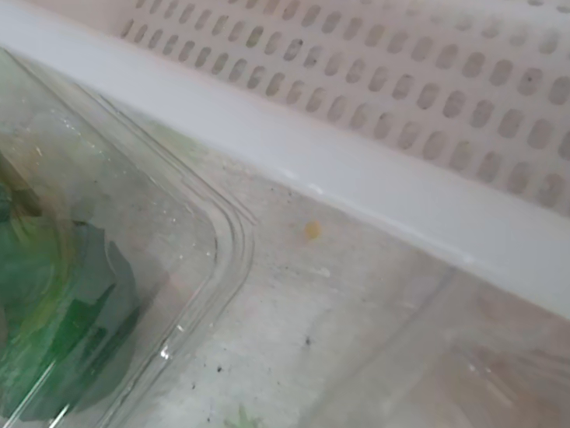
Is the spot at (277, 25) farther from the camera than the spot at (309, 383), or is it the other way around?
The spot at (277, 25)

I want to know how far the spot at (277, 25) is from the spot at (170, 322). Answer in cm. Roughly is fine. Write numbers in words.
Thirteen centimetres

Quick one: depth of the spot at (252, 418)? Answer in cm. Roughly is fine. Write numbers in words.
Twenty centimetres

How far back from the lens is the spot at (7, 17)? Answer in cm. Roughly is fine. Write numbers in words.
Fourteen centimetres

